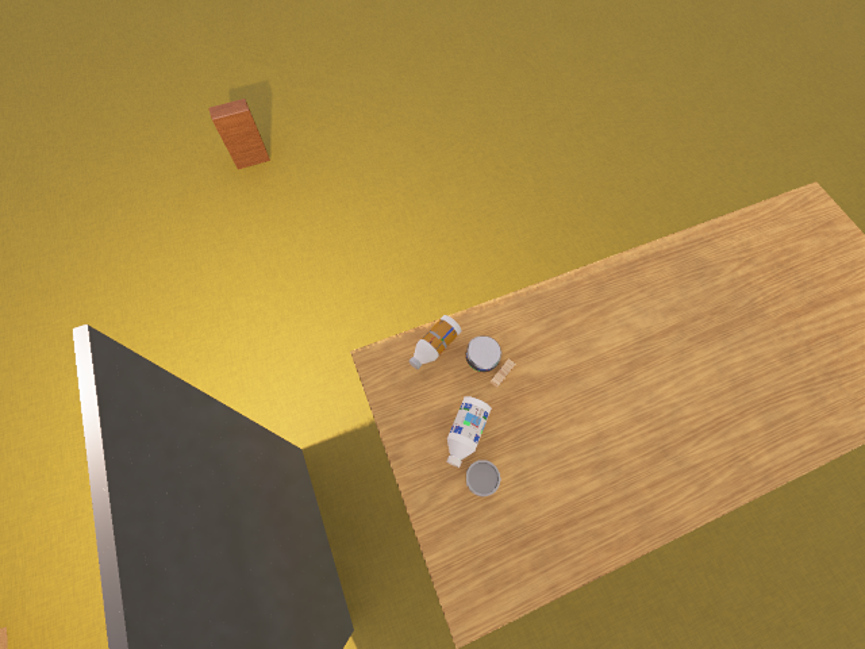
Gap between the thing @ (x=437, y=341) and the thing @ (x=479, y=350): 33 millimetres
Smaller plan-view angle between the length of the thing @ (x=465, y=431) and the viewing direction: 20°
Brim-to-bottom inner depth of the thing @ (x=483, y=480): 19 millimetres
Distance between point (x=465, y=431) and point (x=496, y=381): 154 millimetres
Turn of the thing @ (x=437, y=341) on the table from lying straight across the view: 49°
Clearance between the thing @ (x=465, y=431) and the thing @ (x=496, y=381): 62 millimetres
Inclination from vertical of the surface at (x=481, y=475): 90°
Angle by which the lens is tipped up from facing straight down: 23°
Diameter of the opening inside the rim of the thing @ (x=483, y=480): 66 millimetres
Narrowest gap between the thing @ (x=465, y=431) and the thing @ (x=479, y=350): 80 millimetres
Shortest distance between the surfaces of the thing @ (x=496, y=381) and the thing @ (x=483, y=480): 173 millimetres
